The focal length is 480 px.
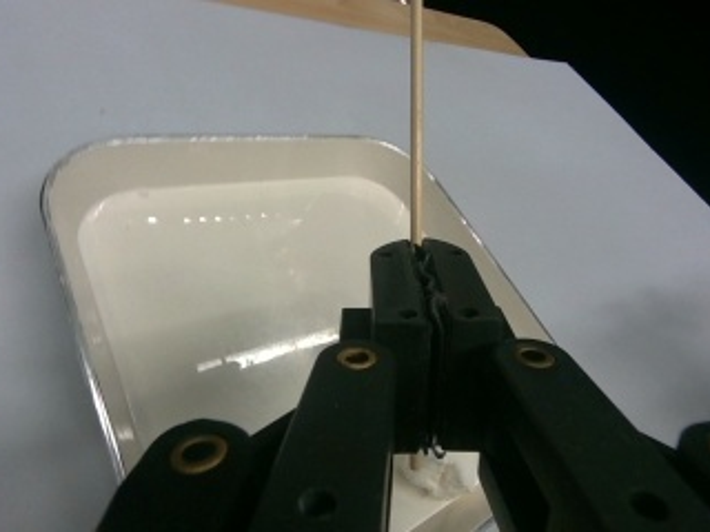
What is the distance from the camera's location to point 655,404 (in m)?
0.217

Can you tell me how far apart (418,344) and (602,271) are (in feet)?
0.750

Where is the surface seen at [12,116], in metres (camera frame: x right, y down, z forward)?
(-0.119, -0.052, 0.169)

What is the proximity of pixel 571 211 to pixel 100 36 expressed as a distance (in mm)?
268

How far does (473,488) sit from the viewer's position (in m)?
0.146

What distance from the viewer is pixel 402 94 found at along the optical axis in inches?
11.64

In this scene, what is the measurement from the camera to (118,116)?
0.190m

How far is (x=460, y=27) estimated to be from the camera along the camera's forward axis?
45.7 centimetres

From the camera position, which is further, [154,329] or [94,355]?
[154,329]

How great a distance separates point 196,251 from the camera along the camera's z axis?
0.540 feet

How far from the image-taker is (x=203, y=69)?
0.230 metres

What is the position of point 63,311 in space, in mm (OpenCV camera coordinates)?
(-81, 13, 137)

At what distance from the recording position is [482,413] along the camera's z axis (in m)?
0.080

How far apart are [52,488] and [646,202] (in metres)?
0.390

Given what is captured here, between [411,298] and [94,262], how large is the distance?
107 mm

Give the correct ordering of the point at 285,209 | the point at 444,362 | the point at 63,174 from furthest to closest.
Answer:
the point at 285,209 → the point at 63,174 → the point at 444,362

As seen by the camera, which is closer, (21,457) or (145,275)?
(21,457)
